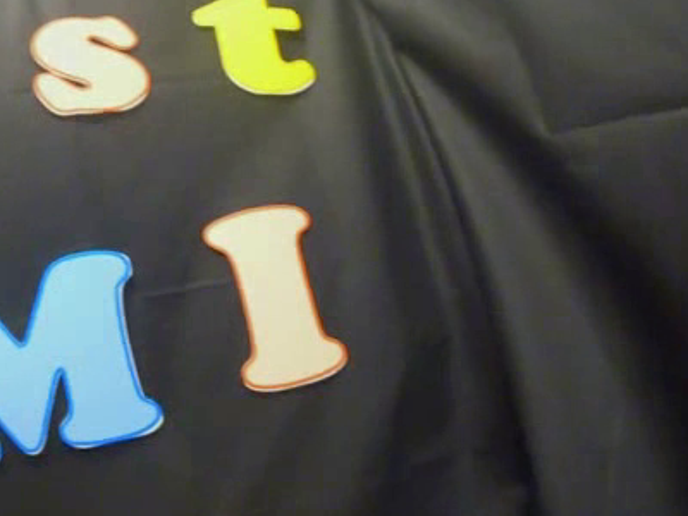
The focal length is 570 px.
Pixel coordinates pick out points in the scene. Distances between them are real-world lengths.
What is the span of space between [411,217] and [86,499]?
73.3 centimetres

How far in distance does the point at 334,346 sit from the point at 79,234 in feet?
1.416

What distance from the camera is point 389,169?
0.982 metres

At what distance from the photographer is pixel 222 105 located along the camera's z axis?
895mm

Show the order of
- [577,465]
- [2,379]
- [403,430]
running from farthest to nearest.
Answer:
1. [403,430]
2. [577,465]
3. [2,379]

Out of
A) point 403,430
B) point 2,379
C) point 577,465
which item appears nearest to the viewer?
point 2,379

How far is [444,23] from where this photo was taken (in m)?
0.899

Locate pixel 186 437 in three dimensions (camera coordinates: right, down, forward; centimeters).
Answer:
(-21.9, 29.1, 73.0)

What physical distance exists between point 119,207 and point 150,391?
1.022 feet

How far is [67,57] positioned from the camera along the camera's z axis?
79.1 cm

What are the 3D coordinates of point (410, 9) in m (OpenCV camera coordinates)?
(0.163, -0.534, 0.959)

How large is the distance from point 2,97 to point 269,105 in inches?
17.37

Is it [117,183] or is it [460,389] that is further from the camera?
[460,389]

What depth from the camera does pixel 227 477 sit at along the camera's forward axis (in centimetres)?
74.3

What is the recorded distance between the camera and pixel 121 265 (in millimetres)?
746

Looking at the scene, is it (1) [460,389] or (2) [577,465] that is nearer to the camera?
(2) [577,465]

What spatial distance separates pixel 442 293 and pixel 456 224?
0.440ft

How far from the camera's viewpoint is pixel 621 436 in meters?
0.685

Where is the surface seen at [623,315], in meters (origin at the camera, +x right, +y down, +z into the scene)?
(0.396, 0.064, 0.703)

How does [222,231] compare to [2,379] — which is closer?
[2,379]

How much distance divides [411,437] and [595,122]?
0.619 meters

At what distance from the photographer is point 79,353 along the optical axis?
0.688 meters

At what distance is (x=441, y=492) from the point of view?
2.837ft
